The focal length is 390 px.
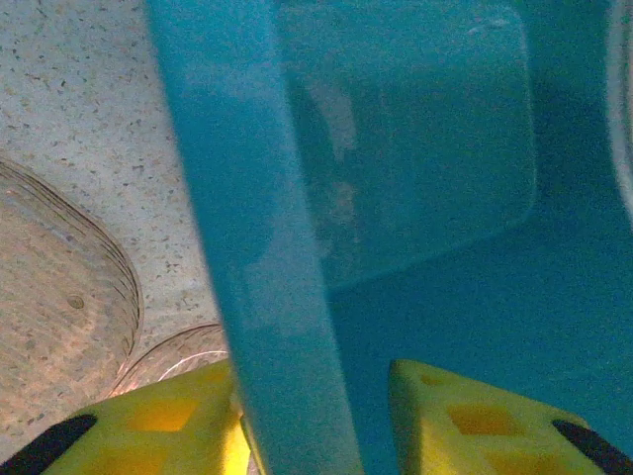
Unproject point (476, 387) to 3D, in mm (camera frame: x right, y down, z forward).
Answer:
(31, 29, 73)

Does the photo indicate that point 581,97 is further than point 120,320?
Yes

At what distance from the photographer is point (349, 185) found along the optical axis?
256mm

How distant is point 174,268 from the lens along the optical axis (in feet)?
0.72

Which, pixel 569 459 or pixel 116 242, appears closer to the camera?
pixel 569 459

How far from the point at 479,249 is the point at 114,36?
26.9cm

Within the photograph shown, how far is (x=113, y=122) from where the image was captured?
0.660ft

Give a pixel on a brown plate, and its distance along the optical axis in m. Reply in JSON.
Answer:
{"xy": [59, 327], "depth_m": 0.196}

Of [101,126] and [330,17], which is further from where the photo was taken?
[330,17]

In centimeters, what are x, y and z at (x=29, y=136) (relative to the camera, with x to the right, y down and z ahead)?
(-14.0, -4.9, 18.6)

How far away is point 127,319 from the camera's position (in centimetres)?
20.8

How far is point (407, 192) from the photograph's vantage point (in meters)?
0.28

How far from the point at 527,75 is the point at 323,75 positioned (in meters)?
0.17

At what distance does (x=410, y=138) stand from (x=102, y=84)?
0.632 ft

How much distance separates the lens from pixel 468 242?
296mm

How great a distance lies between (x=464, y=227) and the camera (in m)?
0.30

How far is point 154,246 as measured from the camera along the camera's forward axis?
213 mm

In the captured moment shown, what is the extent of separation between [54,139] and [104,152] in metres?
0.02
